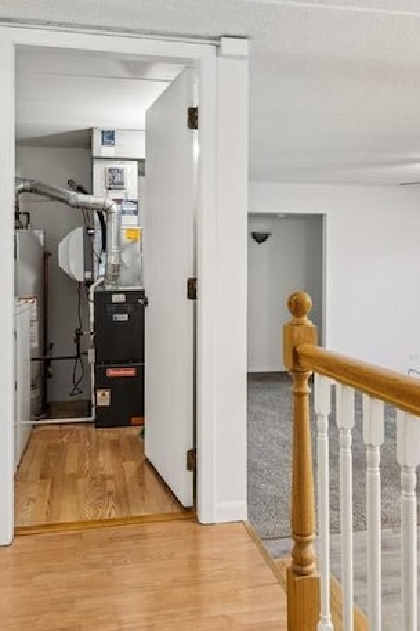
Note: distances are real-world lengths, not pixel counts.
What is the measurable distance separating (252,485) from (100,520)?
1114 millimetres

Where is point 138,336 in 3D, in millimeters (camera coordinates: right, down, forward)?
(-513, 137, 4420)

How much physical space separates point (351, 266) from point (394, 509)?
4.21m

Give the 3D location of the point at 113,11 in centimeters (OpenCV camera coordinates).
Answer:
(-39, -122, 235)

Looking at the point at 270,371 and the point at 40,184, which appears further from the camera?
the point at 270,371

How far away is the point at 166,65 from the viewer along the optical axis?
112 inches

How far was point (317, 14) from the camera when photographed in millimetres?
2358

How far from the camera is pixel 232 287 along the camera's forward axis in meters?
2.70

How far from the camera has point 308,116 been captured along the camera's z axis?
4.06 m

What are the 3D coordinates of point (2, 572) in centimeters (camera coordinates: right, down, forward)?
(-76, 93, 234)

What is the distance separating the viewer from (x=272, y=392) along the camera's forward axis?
643 cm

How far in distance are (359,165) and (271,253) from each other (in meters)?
2.00

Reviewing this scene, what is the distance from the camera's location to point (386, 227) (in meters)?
7.15

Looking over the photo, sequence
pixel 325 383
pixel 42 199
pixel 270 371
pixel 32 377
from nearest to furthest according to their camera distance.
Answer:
1. pixel 325 383
2. pixel 32 377
3. pixel 42 199
4. pixel 270 371

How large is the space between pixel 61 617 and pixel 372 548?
1.15 metres

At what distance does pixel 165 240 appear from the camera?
10.0 feet

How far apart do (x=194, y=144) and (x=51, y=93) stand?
149 cm

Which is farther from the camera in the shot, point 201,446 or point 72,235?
point 72,235

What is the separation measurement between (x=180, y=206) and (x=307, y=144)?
251cm

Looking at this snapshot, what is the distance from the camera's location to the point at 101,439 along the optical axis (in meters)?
4.17

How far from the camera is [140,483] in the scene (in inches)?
129

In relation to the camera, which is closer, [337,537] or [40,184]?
[337,537]

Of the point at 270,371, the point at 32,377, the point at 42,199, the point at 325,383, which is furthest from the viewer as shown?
the point at 270,371
